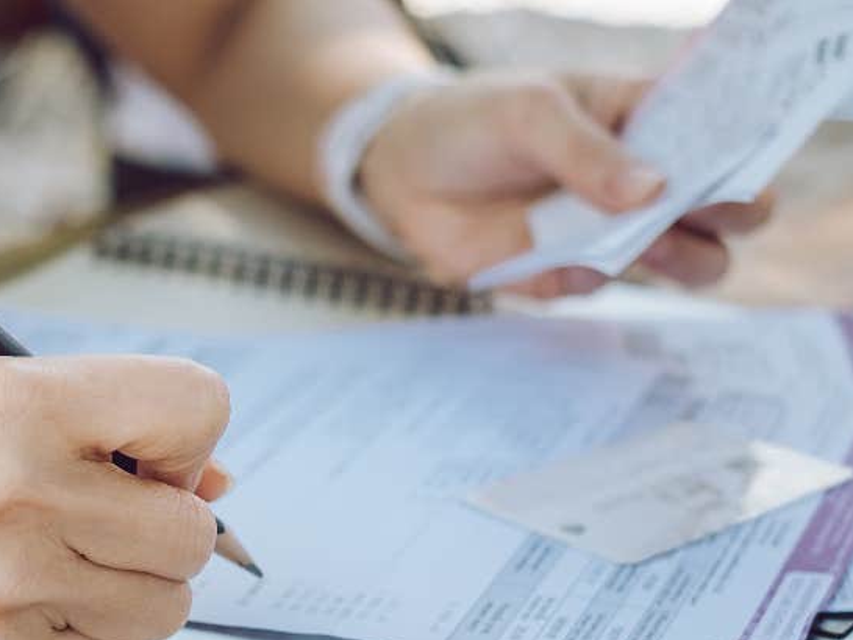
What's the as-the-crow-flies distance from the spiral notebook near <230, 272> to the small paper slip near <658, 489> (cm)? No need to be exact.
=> Just about 19cm.
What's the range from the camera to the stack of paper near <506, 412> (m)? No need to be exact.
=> It's roughly 0.65m from the lens.
